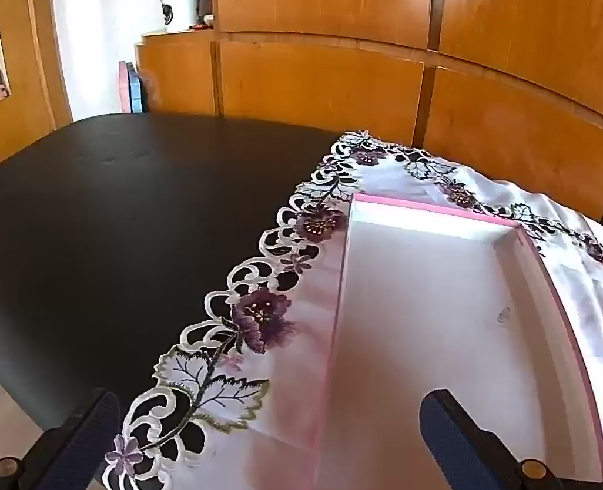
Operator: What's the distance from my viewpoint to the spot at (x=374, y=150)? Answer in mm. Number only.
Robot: 520
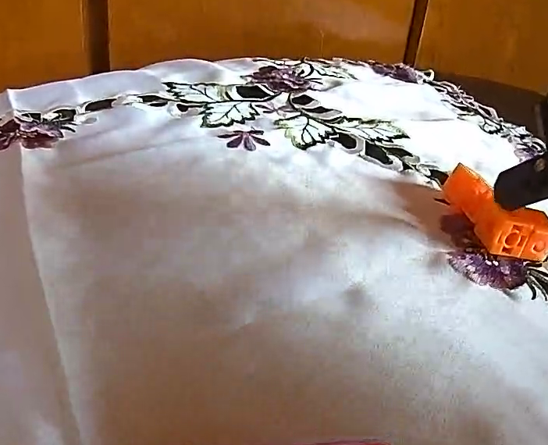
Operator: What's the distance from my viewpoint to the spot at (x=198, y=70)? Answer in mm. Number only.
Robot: 393
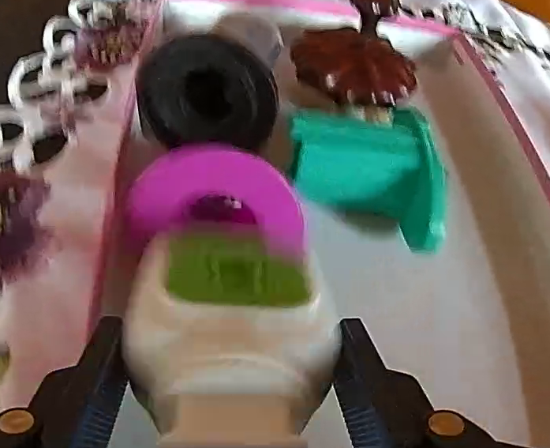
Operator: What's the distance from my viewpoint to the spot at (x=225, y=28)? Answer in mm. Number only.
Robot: 201
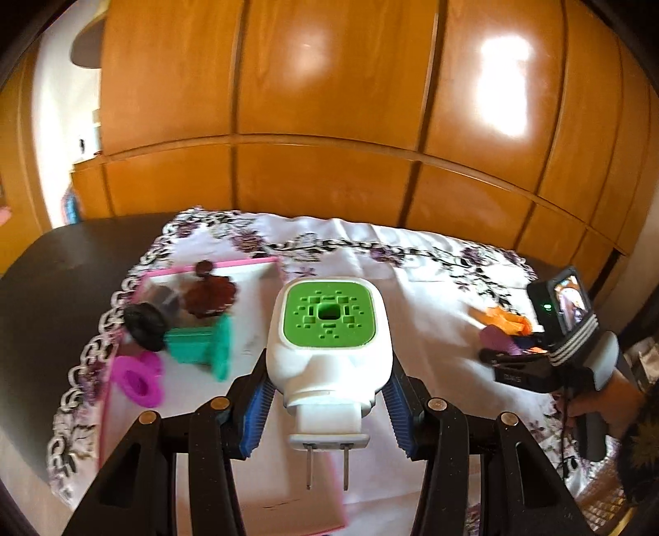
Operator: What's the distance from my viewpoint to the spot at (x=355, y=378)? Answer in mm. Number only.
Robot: 82
